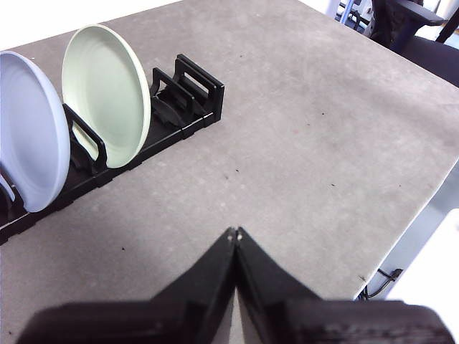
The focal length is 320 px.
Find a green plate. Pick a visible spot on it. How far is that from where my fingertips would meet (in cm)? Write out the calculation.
Where the fingertips would meet: at (234, 238), depth ≈ 13.3 cm
Green plate: at (107, 94), depth ≈ 48.3 cm
Forward = object depth − fingertip depth = 48.3 − 13.3 = 35.0 cm
Right of the fingertips ≈ -18.8 cm
Down from the fingertips ≈ -14.3 cm
Total distance = √(forward² + right² + down²) = √(35.0² + (-18.8)² + (-14.3)²) = 42.2 cm
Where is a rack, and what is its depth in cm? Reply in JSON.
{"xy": [178, 99], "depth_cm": 60.0}
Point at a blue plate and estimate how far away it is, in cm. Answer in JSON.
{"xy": [29, 140], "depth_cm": 44.1}
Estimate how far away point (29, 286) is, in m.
0.39
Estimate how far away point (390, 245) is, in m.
0.50
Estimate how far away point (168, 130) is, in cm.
56.8
